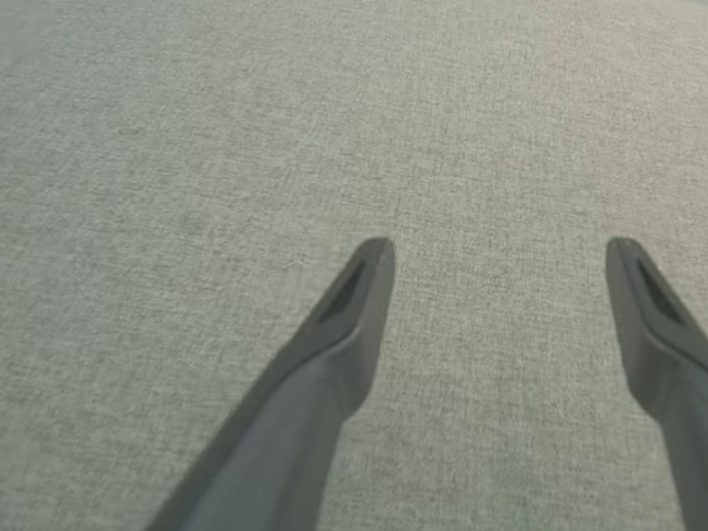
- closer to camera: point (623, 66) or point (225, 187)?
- In this photo, of point (623, 66) and point (225, 187), the one closer to the camera is point (225, 187).
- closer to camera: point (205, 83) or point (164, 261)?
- In this photo, of point (205, 83) and point (164, 261), the one closer to the camera is point (164, 261).
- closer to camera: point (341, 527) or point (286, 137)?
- In this photo, of point (341, 527) and point (286, 137), the one closer to the camera is point (341, 527).
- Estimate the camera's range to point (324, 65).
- Point (324, 65) lies at roughly 24.2cm from the camera.
